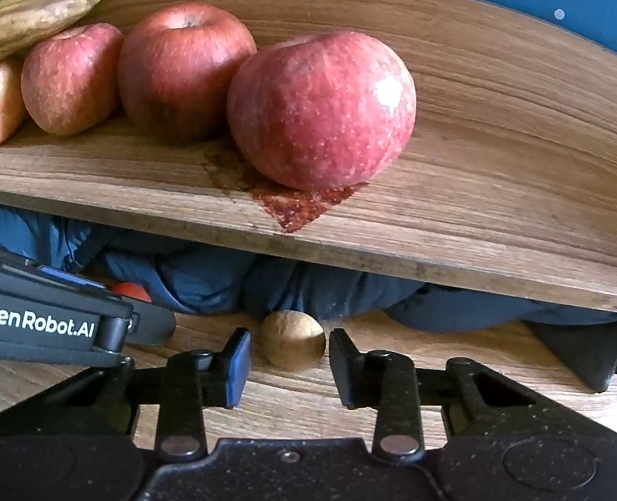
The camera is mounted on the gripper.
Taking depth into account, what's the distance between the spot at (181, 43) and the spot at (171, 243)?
approximately 8.8 cm
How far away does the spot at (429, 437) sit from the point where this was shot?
approximately 13.7 cm
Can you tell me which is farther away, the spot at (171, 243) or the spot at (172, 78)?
the spot at (171, 243)
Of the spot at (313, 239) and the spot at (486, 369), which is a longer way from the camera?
the spot at (313, 239)
